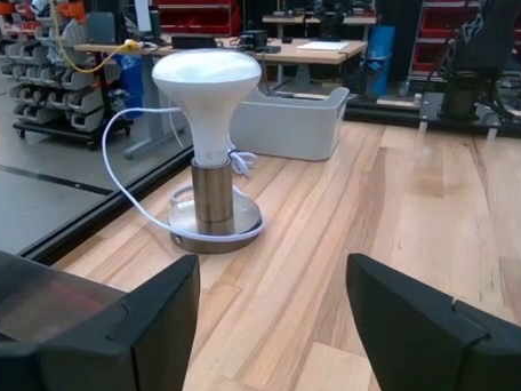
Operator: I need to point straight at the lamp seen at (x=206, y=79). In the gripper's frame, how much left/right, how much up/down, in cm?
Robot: 4.0 to the left / 5.2 up
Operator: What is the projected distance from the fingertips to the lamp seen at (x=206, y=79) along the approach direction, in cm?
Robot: 21.3
